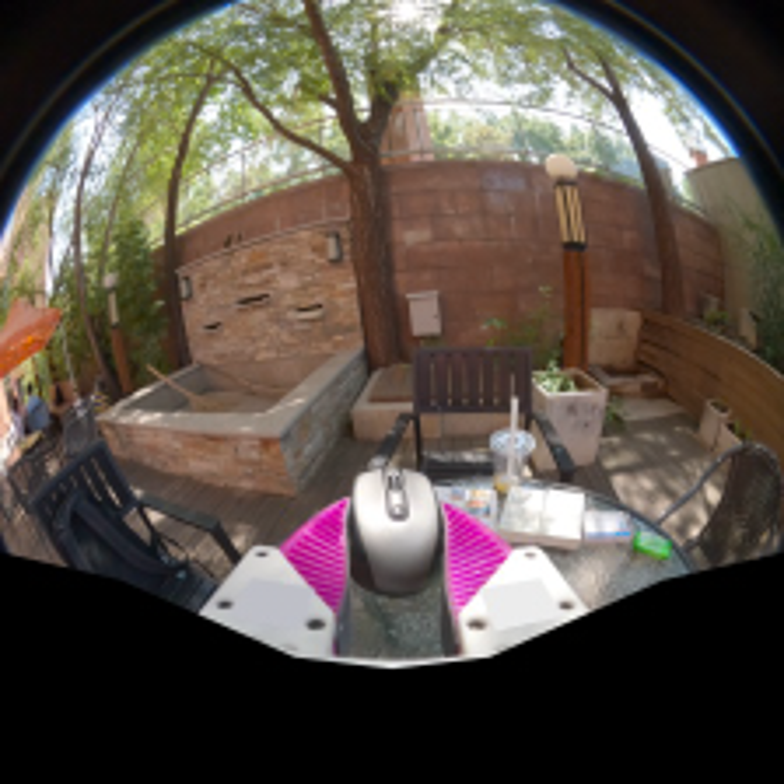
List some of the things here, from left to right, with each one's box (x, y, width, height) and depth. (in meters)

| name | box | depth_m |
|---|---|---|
| black chair | [368, 346, 210, 137] | 1.193 |
| clear plastic cup | [490, 430, 46, 64] | 0.535 |
| white book | [497, 486, 87, 64] | 0.460 |
| white planter | [532, 368, 77, 104] | 1.545 |
| lamp post | [546, 154, 46, 217] | 1.462 |

